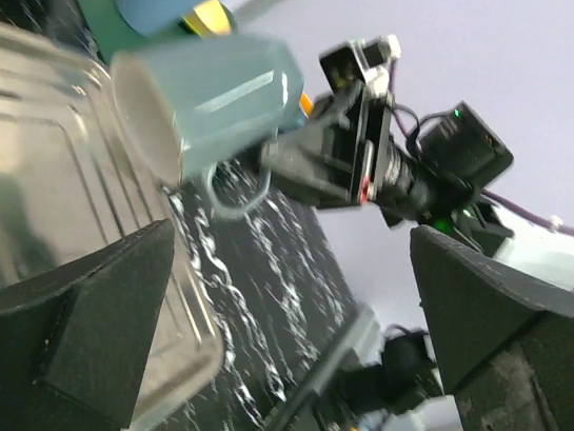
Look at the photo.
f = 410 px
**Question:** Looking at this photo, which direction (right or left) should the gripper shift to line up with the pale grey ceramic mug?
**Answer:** Left

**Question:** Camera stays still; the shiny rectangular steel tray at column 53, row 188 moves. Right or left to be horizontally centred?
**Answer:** Right

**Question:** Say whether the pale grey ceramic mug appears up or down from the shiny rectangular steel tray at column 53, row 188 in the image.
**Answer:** Up

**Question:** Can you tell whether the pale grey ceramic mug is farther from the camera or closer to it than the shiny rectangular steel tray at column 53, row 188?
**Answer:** Closer

